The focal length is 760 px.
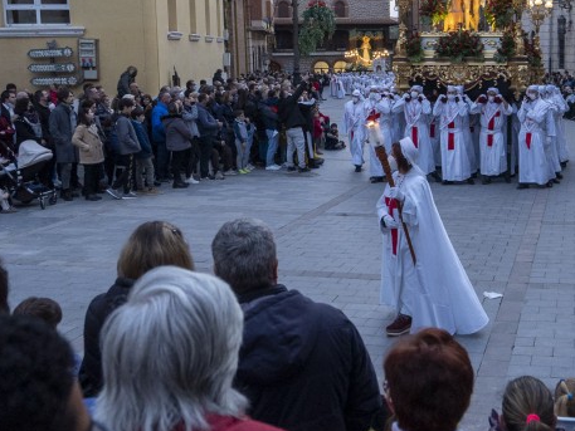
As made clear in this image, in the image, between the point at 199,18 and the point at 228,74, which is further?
the point at 228,74

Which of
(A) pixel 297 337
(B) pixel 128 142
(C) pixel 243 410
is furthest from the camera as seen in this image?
(B) pixel 128 142

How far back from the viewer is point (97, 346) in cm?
333

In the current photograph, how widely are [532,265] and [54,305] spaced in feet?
19.2

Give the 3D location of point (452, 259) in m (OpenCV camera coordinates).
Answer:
(1.40, 0.37, 6.39)

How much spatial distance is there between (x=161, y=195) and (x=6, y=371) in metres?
12.3

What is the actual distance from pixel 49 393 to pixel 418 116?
1327 centimetres

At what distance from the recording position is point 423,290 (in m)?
6.43

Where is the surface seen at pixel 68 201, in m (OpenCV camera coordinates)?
(-3.43, -0.27, 13.05)

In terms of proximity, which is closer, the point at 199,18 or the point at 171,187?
the point at 171,187

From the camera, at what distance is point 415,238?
627 centimetres

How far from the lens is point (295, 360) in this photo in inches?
111

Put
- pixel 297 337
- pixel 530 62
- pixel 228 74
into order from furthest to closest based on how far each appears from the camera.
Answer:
pixel 228 74
pixel 530 62
pixel 297 337

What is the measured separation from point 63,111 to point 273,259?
10.2 m

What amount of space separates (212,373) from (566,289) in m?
6.19

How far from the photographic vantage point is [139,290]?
216 cm

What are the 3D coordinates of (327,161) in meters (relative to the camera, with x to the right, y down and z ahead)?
(0.96, -1.27, 17.64)

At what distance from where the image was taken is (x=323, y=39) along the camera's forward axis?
6530cm

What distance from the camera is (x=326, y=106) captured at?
33.9 metres

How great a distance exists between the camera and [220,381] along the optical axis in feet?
6.71

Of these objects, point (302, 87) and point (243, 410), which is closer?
point (243, 410)

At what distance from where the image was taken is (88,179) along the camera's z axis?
13102 mm

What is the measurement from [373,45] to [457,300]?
60.3 meters
